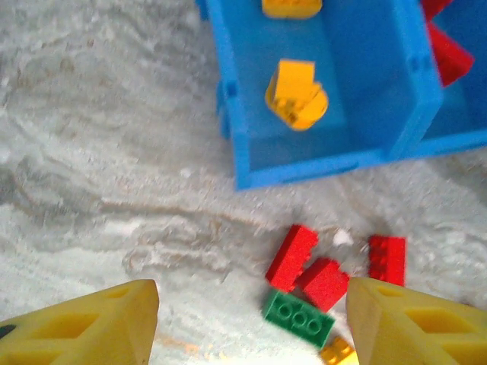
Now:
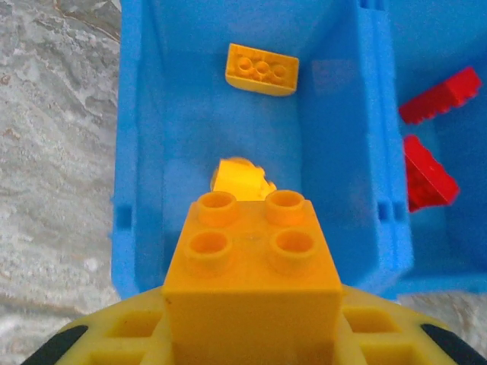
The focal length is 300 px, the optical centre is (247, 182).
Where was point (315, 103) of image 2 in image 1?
[341, 12]
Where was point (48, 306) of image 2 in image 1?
[160, 207]
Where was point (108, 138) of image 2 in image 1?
[177, 74]
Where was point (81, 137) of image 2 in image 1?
[157, 77]
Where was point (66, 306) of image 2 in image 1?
[173, 207]
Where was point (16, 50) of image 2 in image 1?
[93, 18]
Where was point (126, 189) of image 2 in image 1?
[228, 71]
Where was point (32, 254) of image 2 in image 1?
[140, 171]
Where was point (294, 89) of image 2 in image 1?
[319, 6]
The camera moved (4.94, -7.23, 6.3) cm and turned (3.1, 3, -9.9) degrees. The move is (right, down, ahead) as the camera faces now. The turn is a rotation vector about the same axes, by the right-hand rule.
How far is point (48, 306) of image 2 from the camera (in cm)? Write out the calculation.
In image 1: (160, 207)
Lens distortion: small
Corrected for the turn = (160, 207) rotated by (-3.1, -3, 9.9) degrees = (138, 207)
Disparity in y = 207 - 306 = -99 px
Pixels from centre = 207 - 182 = 25 px
Depth = (focal length * move down - pixels from centre * move ahead) / disparity = (300 * (-7.23) - 25 * 6.3) / (-99) = (-2169 - 157.5) / (-99) = -2326.5 / (-99) = 23.5 cm
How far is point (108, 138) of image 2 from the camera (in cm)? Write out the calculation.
In image 1: (177, 74)
Lens distortion: small
Corrected for the turn = (177, 74) rotated by (-3.1, -3, 9.9) degrees = (180, 79)
Disparity in x = 180 - 108 = 72 px
Pixels from centre = 180 - 247 = -67 px
Depth = (focal length * move right - pixels from centre * move ahead) / disparity = (300 * 4.94 - (-67) * 6.3) / 72 = (1482 - (-422.1)) / 72 = 1904.1 / 72 = 26.4 cm
